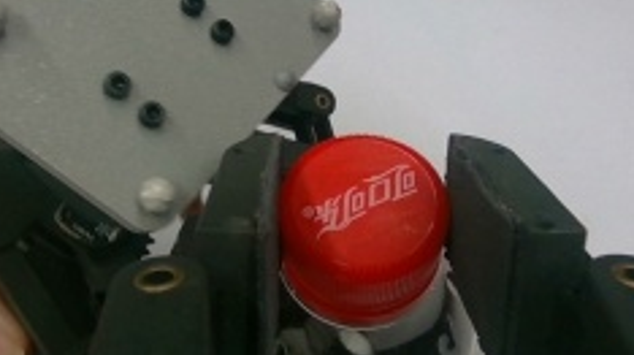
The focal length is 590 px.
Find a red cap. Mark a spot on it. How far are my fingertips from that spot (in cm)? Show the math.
Where the fingertips would meet: pixel (359, 182), depth ≈ 11.2 cm
Red cap: pixel (364, 207), depth ≈ 9.4 cm
Forward = object depth - fingertip depth = 9.4 - 11.2 = -1.8 cm
Right of the fingertips ≈ -0.1 cm
Down from the fingertips ≈ 0.3 cm
Total distance = sqrt(forward^2 + right^2 + down^2) = sqrt((-1.8)^2 + (-0.1)^2 + 0.3^2) = 1.8 cm
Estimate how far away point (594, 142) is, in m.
0.33
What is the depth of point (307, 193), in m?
0.10
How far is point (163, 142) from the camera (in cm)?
11.7
